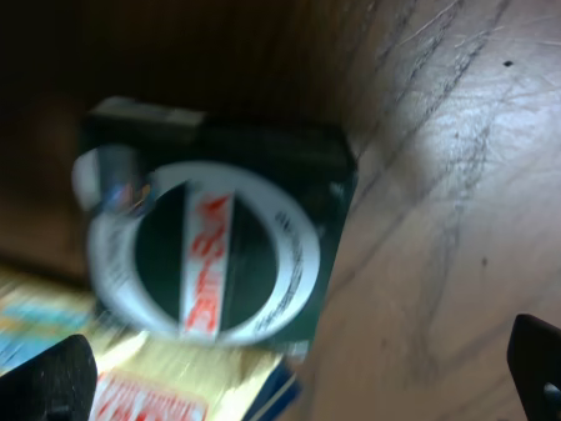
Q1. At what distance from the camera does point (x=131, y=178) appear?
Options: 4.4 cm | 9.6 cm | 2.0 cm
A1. 9.6 cm

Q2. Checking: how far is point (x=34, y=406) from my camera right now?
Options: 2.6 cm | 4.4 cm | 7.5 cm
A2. 7.5 cm

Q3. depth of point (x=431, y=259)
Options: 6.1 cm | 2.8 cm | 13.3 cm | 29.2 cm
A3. 13.3 cm

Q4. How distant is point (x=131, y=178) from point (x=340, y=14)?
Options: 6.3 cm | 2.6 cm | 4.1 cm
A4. 6.3 cm

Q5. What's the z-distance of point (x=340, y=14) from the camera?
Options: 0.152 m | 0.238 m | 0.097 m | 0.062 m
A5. 0.097 m

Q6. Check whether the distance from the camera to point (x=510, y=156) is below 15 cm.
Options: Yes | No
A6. Yes

